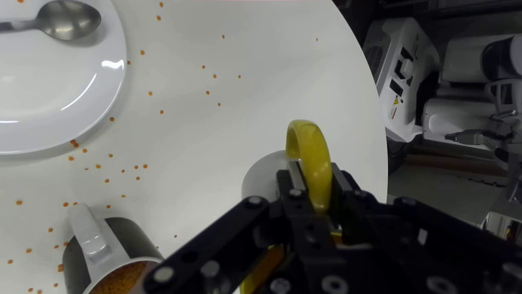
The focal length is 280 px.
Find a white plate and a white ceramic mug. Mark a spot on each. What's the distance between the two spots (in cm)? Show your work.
White plate: pixel (60, 74), depth ≈ 26.7 cm
White ceramic mug: pixel (109, 244), depth ≈ 26.6 cm
Gap in the image plane ≈ 16.8 cm
Depth gap = 26.7 − 26.6 = 0.1 cm
Distance = √(gap in the image plane² + depth gap²) = √(16.8² + 0.1²) = 16.8 cm
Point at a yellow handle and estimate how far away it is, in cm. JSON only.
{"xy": [307, 148], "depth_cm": 15.6}
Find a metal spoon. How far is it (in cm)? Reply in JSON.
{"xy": [67, 19], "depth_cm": 25.0}
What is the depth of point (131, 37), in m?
0.30
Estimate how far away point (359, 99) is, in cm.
60.7
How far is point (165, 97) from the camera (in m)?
0.34
